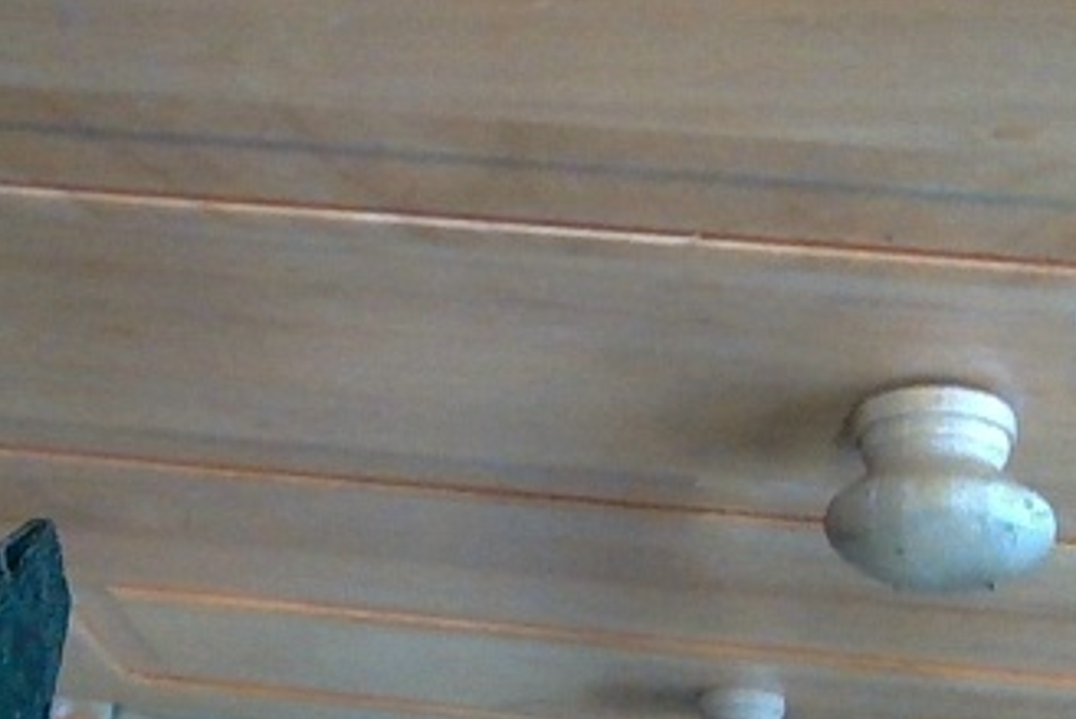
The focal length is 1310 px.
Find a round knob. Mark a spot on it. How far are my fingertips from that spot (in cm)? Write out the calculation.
Where the fingertips would meet: at (576, 556), depth ≈ 10.0 cm
Round knob: at (936, 517), depth ≈ 13.3 cm
Forward = object depth − fingertip depth = 13.3 − 10.0 = 3.3 cm
Right of the fingertips ≈ 3.9 cm
Down from the fingertips ≈ 0.4 cm
Distance = √(forward² + right² + down²) = √(3.3² + 3.9² + 0.4²) = 5.1 cm
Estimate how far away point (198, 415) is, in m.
0.17
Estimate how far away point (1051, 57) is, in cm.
10.2
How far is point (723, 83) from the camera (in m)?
0.11
